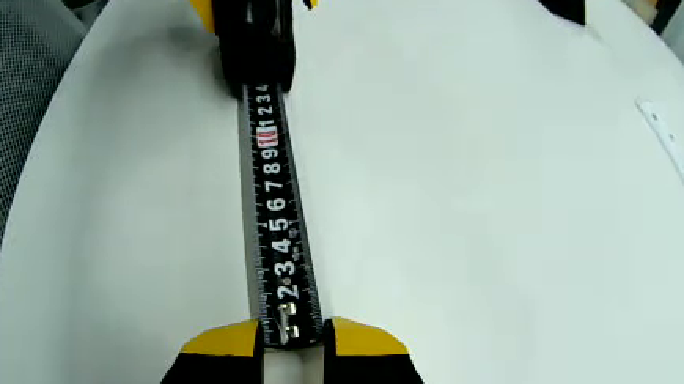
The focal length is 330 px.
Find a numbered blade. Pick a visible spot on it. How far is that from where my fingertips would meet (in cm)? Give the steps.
Where the fingertips would meet: pixel (304, 307), depth ≈ 12.5 cm
Numbered blade: pixel (285, 295), depth ≈ 12.3 cm
Forward = object depth - fingertip depth = 12.3 - 12.5 = -0.2 cm
Right of the fingertips ≈ -0.7 cm
Down from the fingertips ≈ -0.7 cm
Total distance = √(forward² + right² + down²) = √((-0.2)² + (-0.7)² + (-0.7)²) = 1.0 cm
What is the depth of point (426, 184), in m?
0.164
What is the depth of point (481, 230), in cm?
14.7
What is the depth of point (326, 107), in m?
0.197
